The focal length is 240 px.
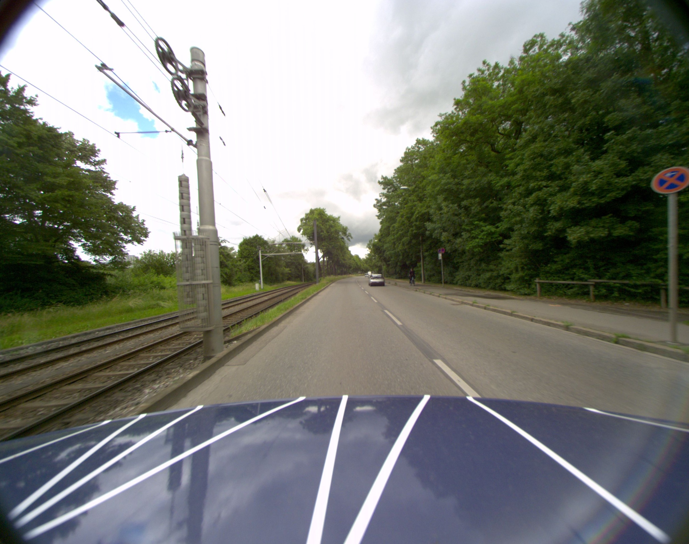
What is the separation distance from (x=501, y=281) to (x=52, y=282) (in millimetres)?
27366

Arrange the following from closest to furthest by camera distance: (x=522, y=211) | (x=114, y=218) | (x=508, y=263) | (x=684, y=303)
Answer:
(x=684, y=303)
(x=522, y=211)
(x=508, y=263)
(x=114, y=218)

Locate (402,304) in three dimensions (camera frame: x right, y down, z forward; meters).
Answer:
(3.19, 1.66, 13.71)

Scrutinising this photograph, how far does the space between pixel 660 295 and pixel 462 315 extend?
6138mm

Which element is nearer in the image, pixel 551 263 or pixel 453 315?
pixel 453 315

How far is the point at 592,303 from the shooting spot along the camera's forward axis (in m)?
9.35

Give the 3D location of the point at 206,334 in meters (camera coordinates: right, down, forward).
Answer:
(-2.99, 1.28, 5.22)

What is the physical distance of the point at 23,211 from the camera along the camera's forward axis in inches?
502

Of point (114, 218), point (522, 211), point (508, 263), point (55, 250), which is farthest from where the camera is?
point (114, 218)

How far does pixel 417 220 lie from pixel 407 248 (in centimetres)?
277

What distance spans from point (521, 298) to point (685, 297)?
4.52 meters

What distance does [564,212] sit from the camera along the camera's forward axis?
28.6ft

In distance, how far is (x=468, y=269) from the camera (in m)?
16.8

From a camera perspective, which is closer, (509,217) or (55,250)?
(509,217)

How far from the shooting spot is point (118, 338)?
10.3 meters

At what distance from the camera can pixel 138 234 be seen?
2033 cm

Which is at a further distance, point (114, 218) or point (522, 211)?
point (114, 218)

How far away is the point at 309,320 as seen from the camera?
9.02 meters

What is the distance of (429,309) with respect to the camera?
36.9ft

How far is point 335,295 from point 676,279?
52.0ft

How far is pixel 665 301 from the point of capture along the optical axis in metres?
8.21

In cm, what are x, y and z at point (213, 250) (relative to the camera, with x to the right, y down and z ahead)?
(-295, -53, 541)

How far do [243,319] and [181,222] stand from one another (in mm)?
9305
